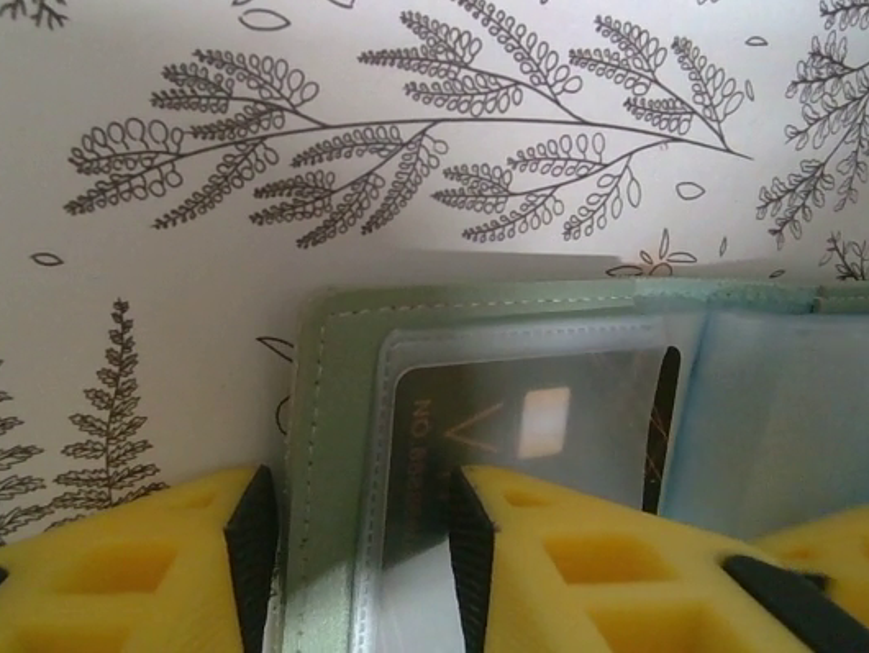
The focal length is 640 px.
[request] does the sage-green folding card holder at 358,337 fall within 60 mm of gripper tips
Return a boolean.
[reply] true
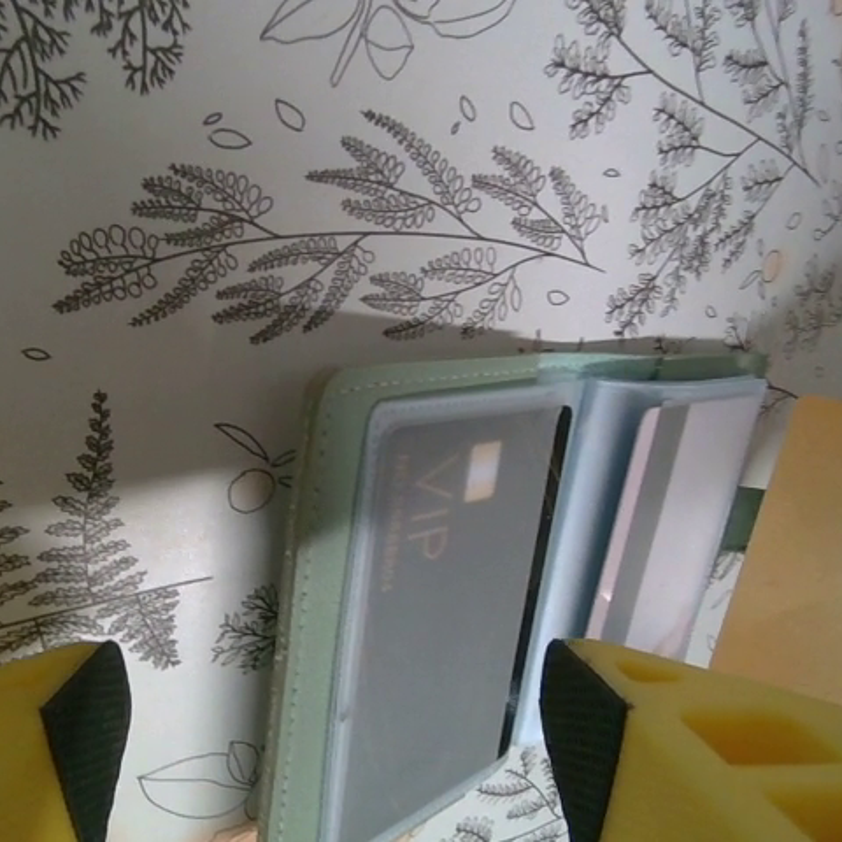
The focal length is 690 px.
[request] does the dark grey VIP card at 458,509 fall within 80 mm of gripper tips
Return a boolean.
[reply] true
